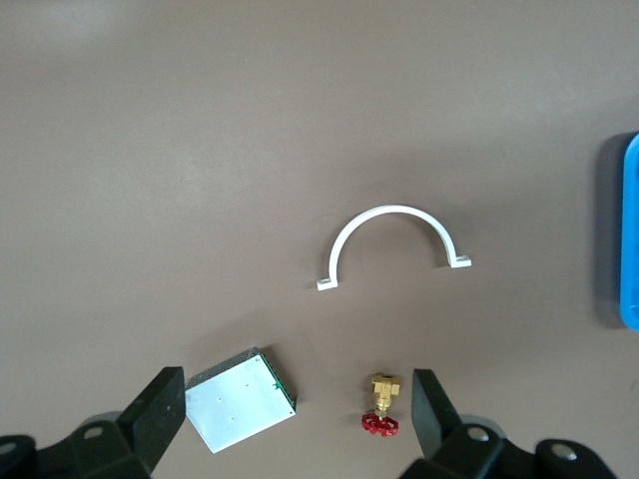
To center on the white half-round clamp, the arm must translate right.
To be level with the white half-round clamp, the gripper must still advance 32.7 centimetres.
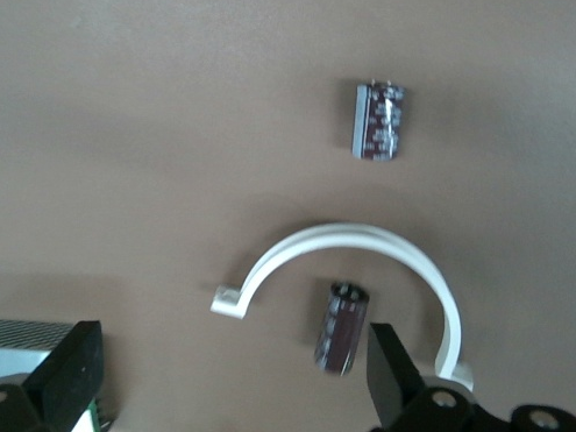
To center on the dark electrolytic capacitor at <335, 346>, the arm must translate right.
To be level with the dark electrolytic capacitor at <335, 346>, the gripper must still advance 15.6 centimetres.
